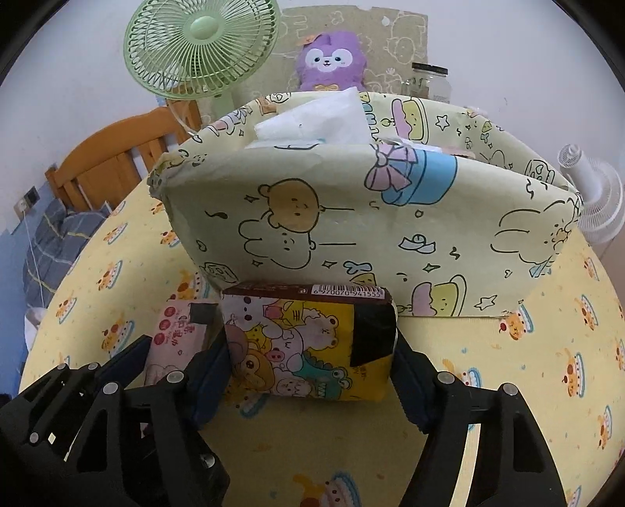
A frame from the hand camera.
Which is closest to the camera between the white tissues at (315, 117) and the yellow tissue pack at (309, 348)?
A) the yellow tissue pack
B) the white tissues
A) the yellow tissue pack

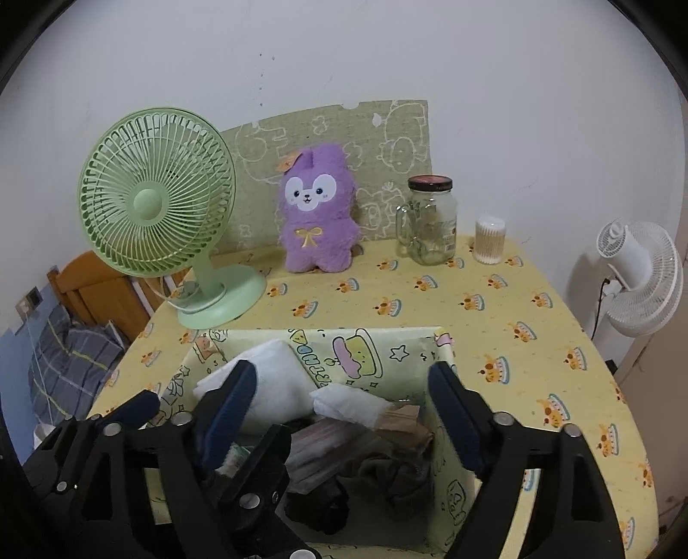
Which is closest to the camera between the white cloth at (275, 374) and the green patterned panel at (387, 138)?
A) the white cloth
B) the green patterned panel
A) the white cloth

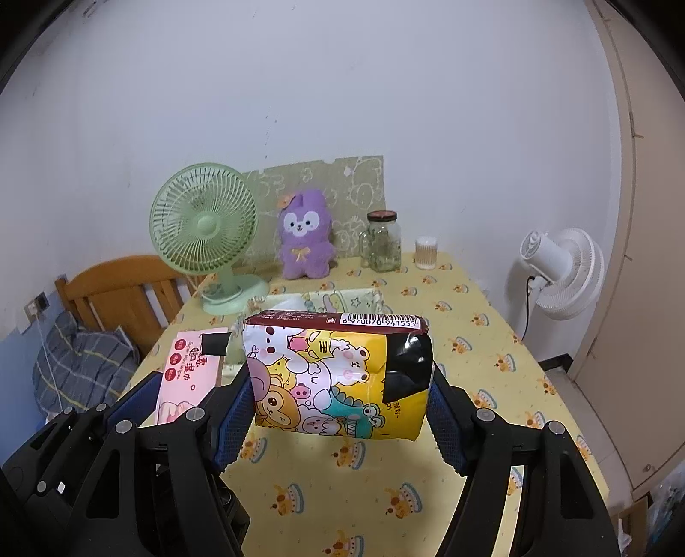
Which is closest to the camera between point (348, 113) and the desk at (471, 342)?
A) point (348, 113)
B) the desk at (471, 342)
B) the desk at (471, 342)

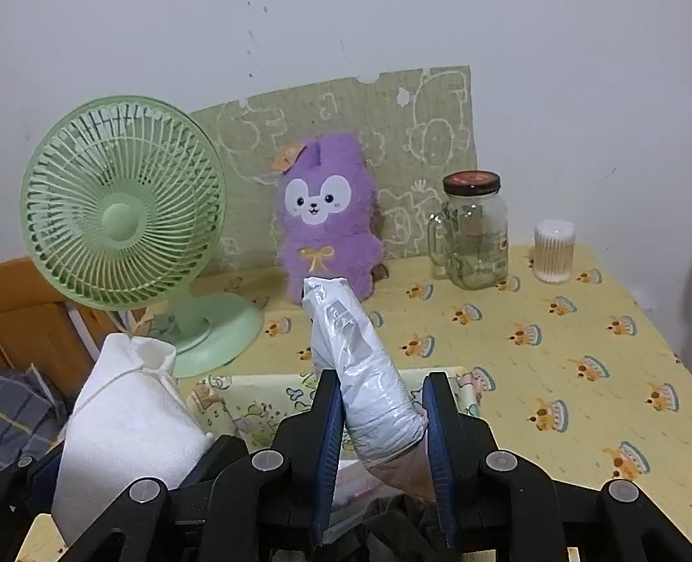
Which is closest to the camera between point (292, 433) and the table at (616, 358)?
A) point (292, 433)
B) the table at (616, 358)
A) point (292, 433)

